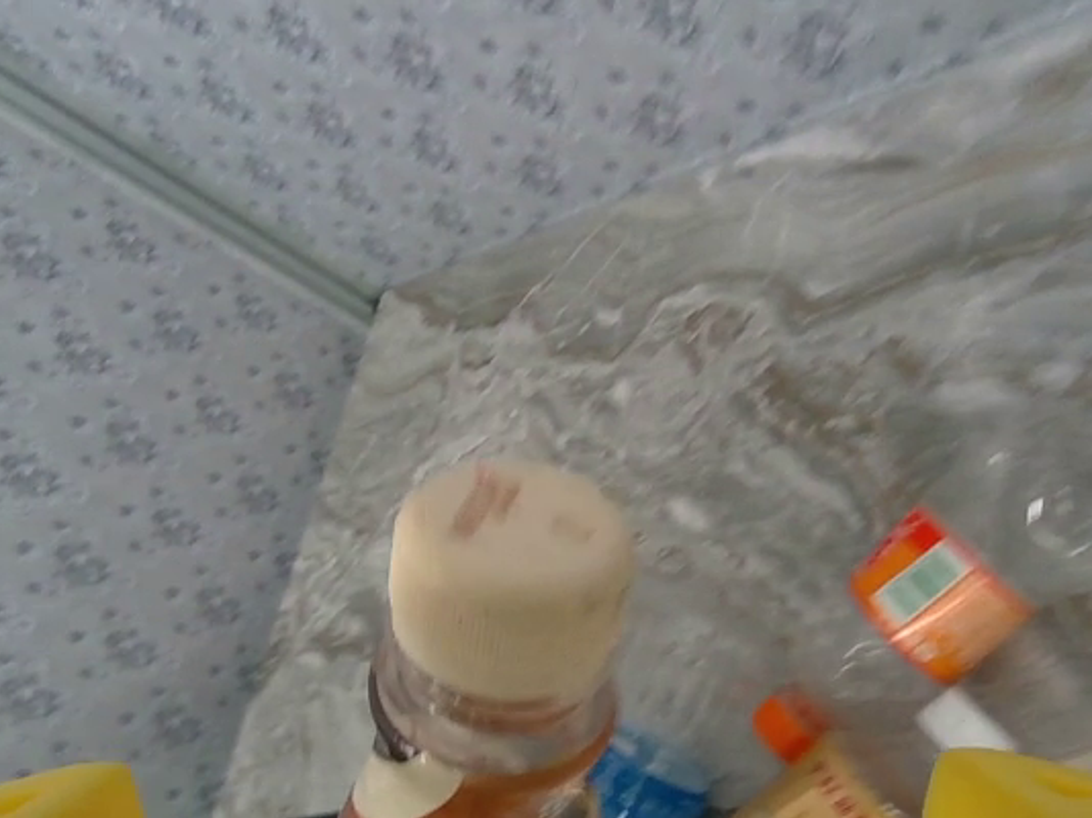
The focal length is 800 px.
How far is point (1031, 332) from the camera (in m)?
0.352
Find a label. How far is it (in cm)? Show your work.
Position in the image: (925, 587)
Edges: (894, 643), (976, 557)
Apparent size = √((976 - 894)² + (643 - 557)²) = 119 px
Real size ≈ 4.2 cm
Depth = focal length × real size / apparent size = 800 × 4.2 / 119 = 28.2 cm
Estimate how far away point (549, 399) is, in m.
0.576
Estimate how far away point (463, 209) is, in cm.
69.8
